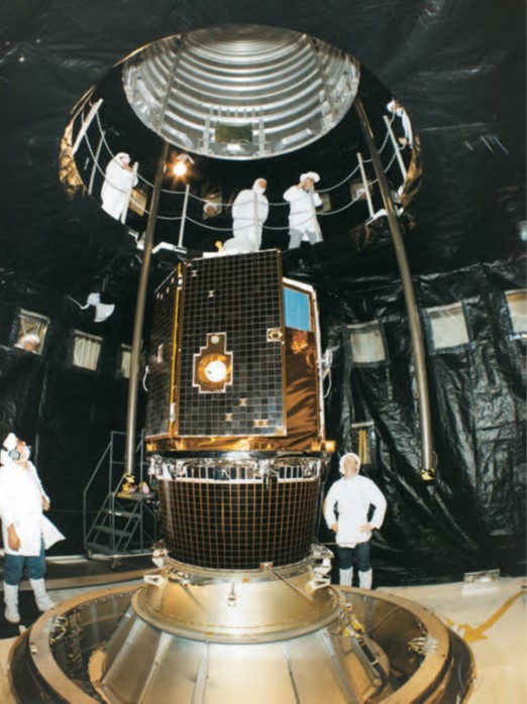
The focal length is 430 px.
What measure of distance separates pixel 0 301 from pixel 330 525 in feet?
12.4

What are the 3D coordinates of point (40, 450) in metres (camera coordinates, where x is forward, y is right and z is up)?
(4.21, -2.17, -0.96)

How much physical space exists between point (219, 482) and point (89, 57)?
2772 millimetres

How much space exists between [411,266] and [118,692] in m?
4.73

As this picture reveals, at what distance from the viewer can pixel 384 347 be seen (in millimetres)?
5426

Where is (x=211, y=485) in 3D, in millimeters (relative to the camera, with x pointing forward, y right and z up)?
(2814, -338, -870)

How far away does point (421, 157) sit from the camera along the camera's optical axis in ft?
11.6

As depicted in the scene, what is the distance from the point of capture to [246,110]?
4.51 meters

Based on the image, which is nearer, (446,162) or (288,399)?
(288,399)

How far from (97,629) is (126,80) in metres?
4.73

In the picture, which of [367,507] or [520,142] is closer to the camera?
[520,142]

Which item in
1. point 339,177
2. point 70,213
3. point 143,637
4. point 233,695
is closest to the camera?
point 233,695

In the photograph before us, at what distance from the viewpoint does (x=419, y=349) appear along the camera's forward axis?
261 centimetres

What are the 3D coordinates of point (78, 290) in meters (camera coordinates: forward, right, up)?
(4.75, -2.04, 0.67)

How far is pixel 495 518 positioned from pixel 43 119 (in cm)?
557

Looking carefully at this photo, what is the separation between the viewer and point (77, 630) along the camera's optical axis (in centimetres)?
317

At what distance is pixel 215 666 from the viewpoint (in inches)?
94.0

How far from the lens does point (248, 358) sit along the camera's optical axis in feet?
9.89

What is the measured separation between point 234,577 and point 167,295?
2.14 metres

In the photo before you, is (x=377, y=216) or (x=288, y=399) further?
(x=377, y=216)

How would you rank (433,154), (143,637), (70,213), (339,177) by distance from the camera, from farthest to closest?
(339,177), (70,213), (433,154), (143,637)

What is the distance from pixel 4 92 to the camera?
284cm

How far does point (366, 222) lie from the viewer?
477 cm
